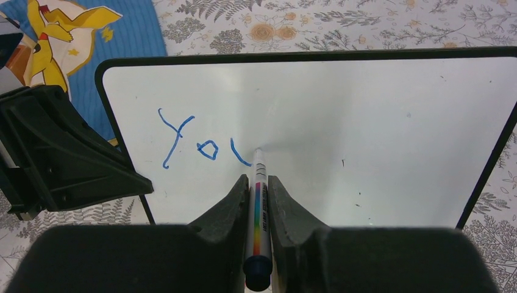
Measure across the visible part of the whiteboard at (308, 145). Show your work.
Physical size ≈ 28.7 cm
Edge pixels: (127, 149), (496, 141)
Size in pixels = √((496 - 127)² + (149 - 141)²) = 369 px
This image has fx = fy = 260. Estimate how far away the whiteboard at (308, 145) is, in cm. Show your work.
Depth = focal length · physical size / size in pixels = 260 · 28.7 / 369 = 20.2 cm
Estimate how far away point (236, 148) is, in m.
0.214
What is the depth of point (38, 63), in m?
0.407
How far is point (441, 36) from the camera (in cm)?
40.3
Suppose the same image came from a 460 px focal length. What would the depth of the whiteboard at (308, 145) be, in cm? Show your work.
Depth = focal length · physical size / size in pixels = 460 · 28.7 / 369 = 35.8 cm
